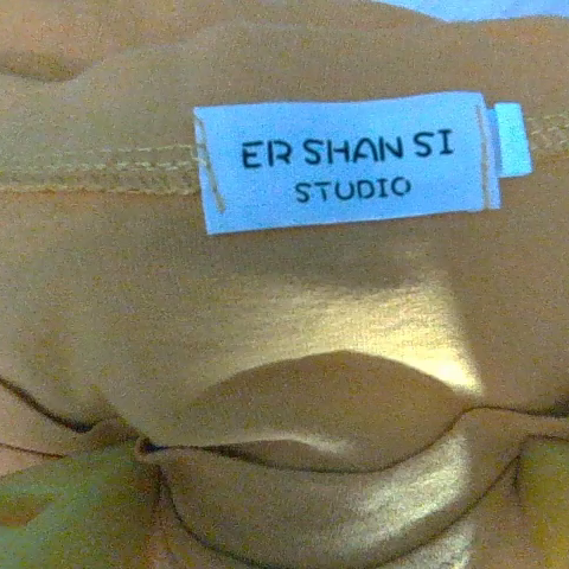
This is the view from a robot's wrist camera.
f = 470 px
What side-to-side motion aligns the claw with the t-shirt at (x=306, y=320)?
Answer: Left 6 mm.
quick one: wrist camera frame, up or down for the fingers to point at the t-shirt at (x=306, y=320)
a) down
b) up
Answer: b
